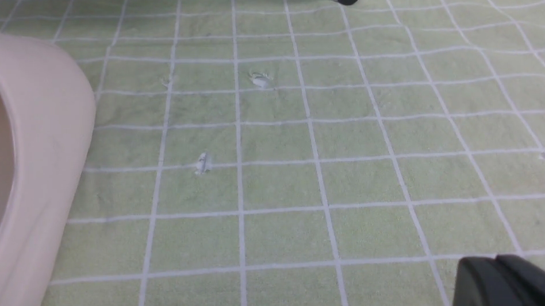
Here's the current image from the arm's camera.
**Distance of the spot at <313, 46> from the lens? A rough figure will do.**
Approximately 0.42 meters

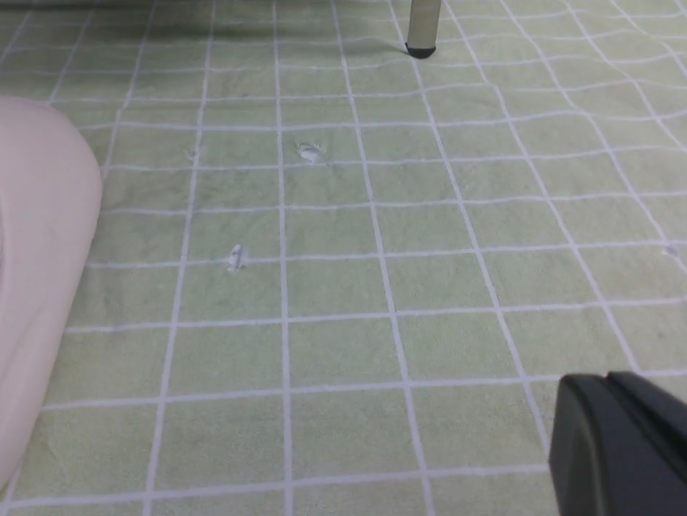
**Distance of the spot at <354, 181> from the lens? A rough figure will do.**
Approximately 0.37 meters

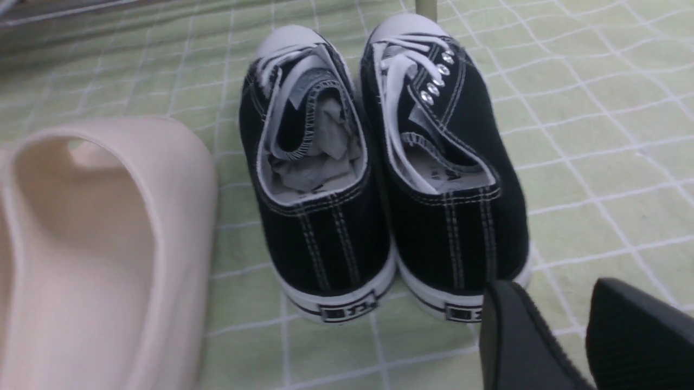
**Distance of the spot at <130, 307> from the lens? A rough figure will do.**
Approximately 0.27 meters

